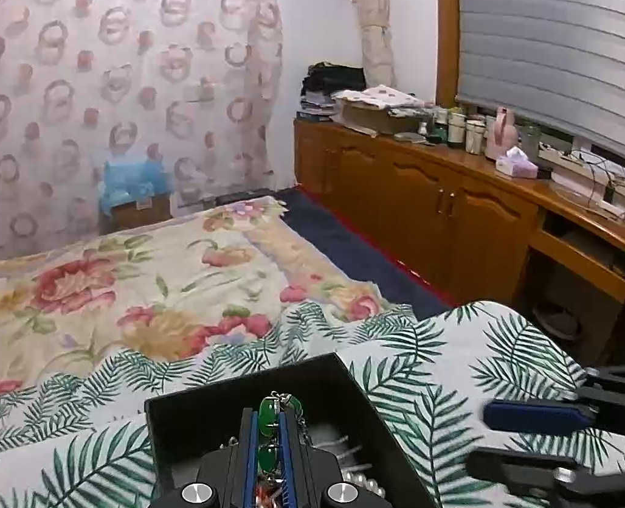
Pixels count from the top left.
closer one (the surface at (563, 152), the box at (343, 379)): the box at (343, 379)
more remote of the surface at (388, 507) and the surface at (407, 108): the surface at (407, 108)
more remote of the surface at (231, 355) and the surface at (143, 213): the surface at (143, 213)
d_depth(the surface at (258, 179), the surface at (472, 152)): 1.9 ft
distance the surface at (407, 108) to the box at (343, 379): 5.4 ft
